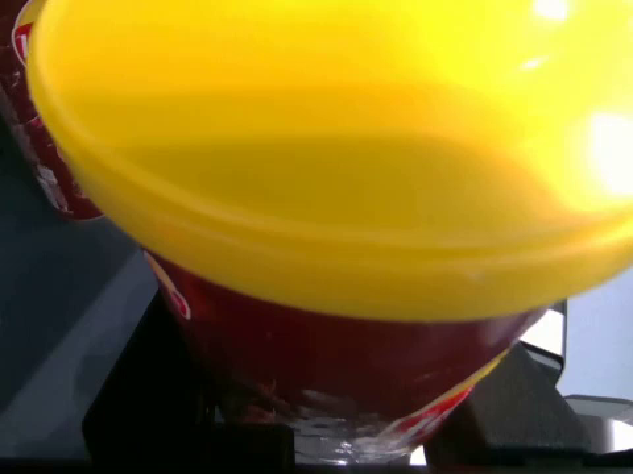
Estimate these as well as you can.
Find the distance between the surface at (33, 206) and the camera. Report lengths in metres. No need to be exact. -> 0.34 m.
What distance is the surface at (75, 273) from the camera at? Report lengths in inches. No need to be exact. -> 12 in.
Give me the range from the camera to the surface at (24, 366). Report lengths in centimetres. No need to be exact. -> 26 cm.
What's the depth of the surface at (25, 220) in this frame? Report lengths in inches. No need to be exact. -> 13 in.
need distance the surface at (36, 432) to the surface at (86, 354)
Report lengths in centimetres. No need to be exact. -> 5 cm.
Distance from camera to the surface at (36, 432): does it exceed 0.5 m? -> No.
